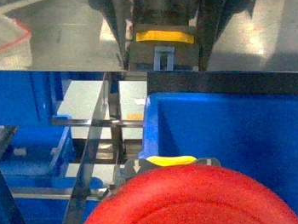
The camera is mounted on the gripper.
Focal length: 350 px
Give an estimate of the distance between the surface at 296,194 and the surface at 123,209.
Answer:
As the crow flies, the surface at 296,194 to the surface at 123,209 is 21.0 inches.
Give an estimate of the distance between the surface at 119,149 and the surface at 219,218.
Answer:
As the crow flies, the surface at 119,149 to the surface at 219,218 is 44.6 inches.
Give an estimate of the distance between the surface at 189,84 and the surface at 250,120.
Answer:
As the crow flies, the surface at 189,84 to the surface at 250,120 is 3.8 inches.
As seen in the photo, which lies farther from the camera: the surface at 219,218 or the surface at 189,84?
Answer:
Comparing the surface at 219,218 with the surface at 189,84, the object at greater depth is the surface at 189,84.
What distance separates the surface at 296,194 from the camera?
Answer:
The estimated depth of the surface at 296,194 from the camera is 21.0 inches.
Are the camera and the surface at 119,149 separated by more than 20 inches? Answer yes or no.
Answer:
yes
please estimate depth for the surface at 166,47
Answer:
The distance between the lens and the surface at 166,47 is 4.7 inches.
